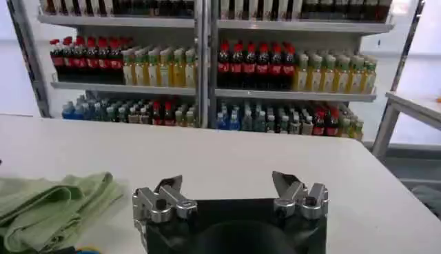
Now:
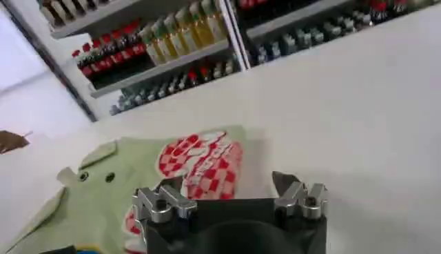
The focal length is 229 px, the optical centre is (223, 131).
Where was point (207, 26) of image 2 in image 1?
[184, 72]
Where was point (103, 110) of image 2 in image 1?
[57, 101]
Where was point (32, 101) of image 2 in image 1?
out of view
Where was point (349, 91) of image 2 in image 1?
[233, 177]
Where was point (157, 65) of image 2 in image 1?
[128, 84]
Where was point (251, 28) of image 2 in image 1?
[220, 88]
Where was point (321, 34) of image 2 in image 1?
[273, 116]
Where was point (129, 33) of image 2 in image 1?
[114, 47]
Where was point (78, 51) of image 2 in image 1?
[58, 41]
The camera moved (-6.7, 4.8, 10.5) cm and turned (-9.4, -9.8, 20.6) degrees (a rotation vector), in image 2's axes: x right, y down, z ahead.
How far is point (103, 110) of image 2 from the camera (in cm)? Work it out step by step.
Match in image 1: (57, 101)
Lens distortion: small
Corrected for the turn = (57, 101) rotated by (9.4, 9.8, -20.6) degrees = (102, 117)
Parallax in y = 117 - 110 = 7 px, too small to triangulate
Depth by eye: about 218.1 cm
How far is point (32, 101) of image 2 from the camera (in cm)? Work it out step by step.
Match in image 1: out of view, so can't triangulate
Depth by eye: about 214.9 cm
